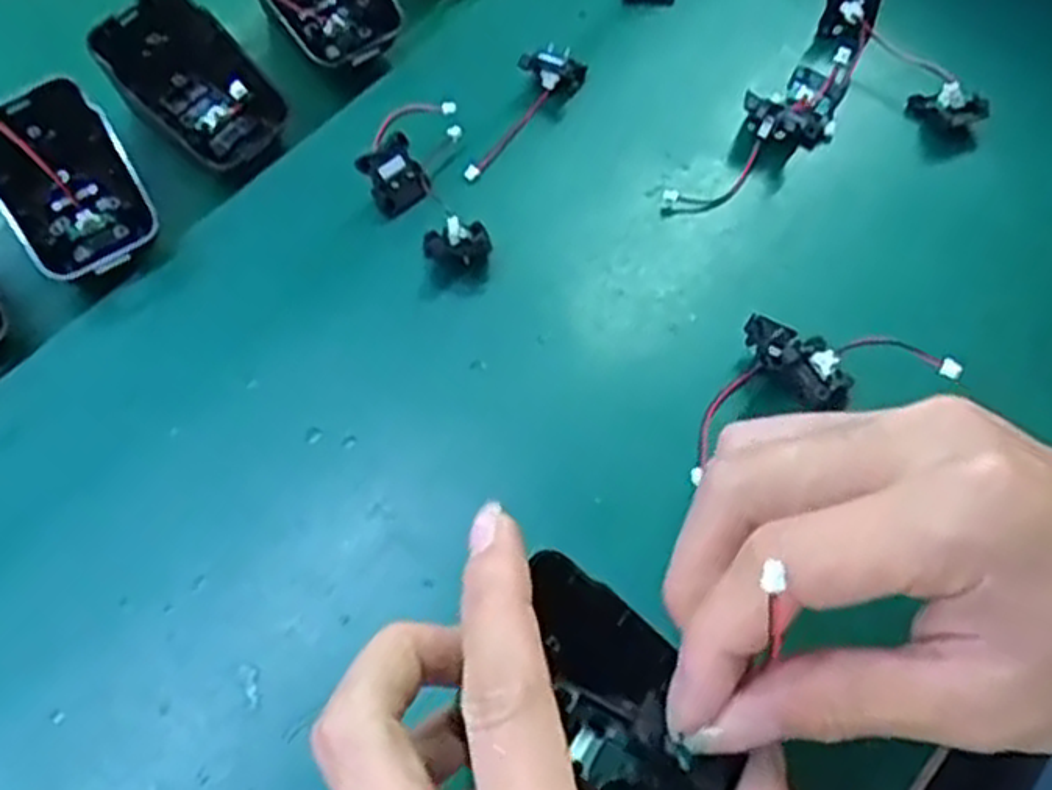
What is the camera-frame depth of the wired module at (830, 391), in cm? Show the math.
Opposite edges: (691, 473), (962, 365)
Real size parallel to the image plane ≈ 9.6 cm
Size in pixels = √((962 − 691)² + (473 − 365)²) = 292 px
Focal length ≈ 1050 px
Depth = focal length × real size ÷ size in pixels = 1050 × 9.6 ÷ 292 = 34.5 cm
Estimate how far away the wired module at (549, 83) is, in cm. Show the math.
Opposite edges: (462, 174), (586, 66)
Real size parallel to the image plane ≈ 6.3 cm
Size in pixels = √((586 − 462)² + (174 − 66)²) = 164 px
Depth = focal length × real size ÷ size in pixels = 1050 × 6.3 ÷ 164 = 40.3 cm
